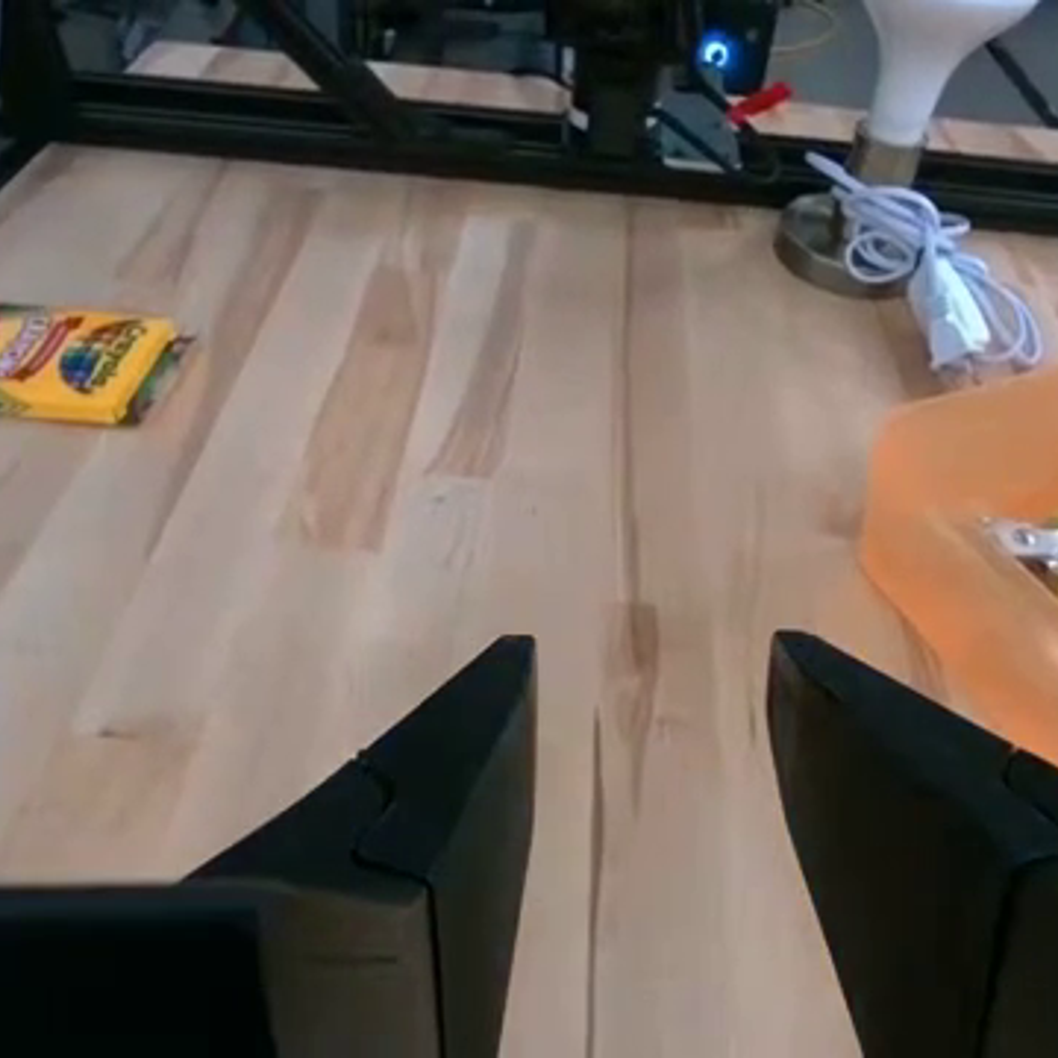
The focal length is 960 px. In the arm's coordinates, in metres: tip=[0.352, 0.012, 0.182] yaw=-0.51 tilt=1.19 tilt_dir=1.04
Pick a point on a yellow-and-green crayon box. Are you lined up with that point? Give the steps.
Yellow-and-green crayon box: at (72, 365)
Spot straight below the gripper: below the picture
Offset right in the picture ≈ -0.234 m
Offset up in the picture ≈ 0.296 m
Picture right, in the arm's axes = (cos(yaw), sin(yaw)) = (cos(-0.51), sin(-0.51)) = (0.873, -0.488)
Picture up, in the arm's axes = (-sin(yaw), cos(yaw)) = (0.488, 0.873)
Move = offset right × picture right + offset up × picture up = -0.234 × (0.873, -0.488) + 0.296 × (0.488, 0.873) = (-0.060, 0.373) m
Target = tip + move = (0.352, 0.012) + (-0.060, 0.373) = (0.292, 0.385) m
Distance to move = √((-0.060)² + 0.373²) = 0.378 m
Lined up (within 0.02 m)? 0.378 ≥ 0.02, so no
